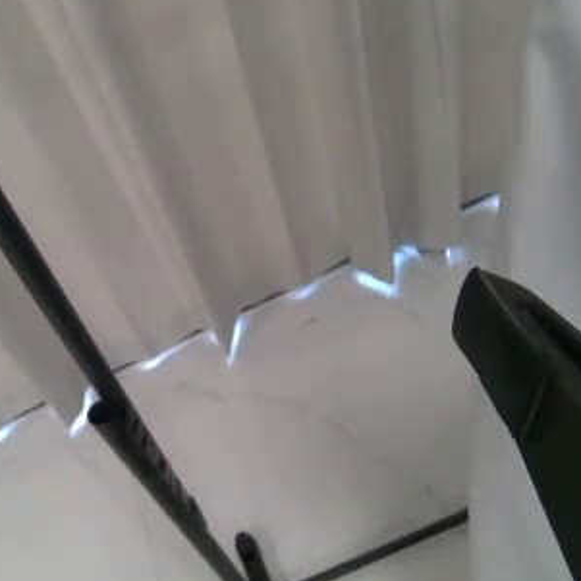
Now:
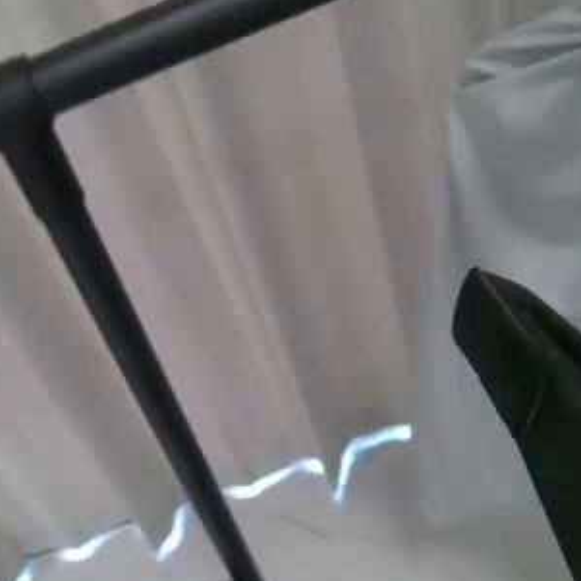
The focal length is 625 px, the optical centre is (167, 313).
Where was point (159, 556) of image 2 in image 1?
[71, 433]
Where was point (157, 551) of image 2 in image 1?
[70, 427]
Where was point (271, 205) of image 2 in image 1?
[148, 83]
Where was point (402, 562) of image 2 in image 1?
[288, 412]
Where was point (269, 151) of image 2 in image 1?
[141, 26]
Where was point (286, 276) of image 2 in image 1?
[169, 155]
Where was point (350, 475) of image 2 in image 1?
[241, 340]
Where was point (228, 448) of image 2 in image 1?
[129, 327]
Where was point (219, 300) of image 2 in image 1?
[106, 181]
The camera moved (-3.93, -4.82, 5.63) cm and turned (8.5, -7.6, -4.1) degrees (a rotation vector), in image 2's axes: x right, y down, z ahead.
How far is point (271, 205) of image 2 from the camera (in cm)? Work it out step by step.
Same point in image 1: (148, 83)
Lens distortion: small
Without the rotation = (148, 83) rotated by (-8.5, 7.6, 4.1) degrees = (243, 185)
Disparity in x = 243 - 271 = -28 px
Pixels from centre = 243 - 167 = 76 px
Depth = (focal length * move right - pixels from centre * move ahead) / disparity = (625 * (-3.93) - 76 * 5.63) / (-28) = (-2456.25 - 427.88) / (-28) = -2884.13 / (-28) = 103.0 cm
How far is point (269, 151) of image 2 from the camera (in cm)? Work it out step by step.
Same point in image 1: (141, 26)
Lens distortion: small
Without the rotation = (141, 26) rotated by (-8.5, 7.6, 4.1) degrees = (240, 133)
Disparity in x = 240 - 269 = -29 px
Pixels from centre = 240 - 167 = 73 px
Depth = (focal length * move right - pixels from centre * move ahead) / disparity = (625 * (-3.93) - 73 * 5.63) / (-29) = (-2456.25 - 410.99) / (-29) = -2867.24 / (-29) = 98.9 cm
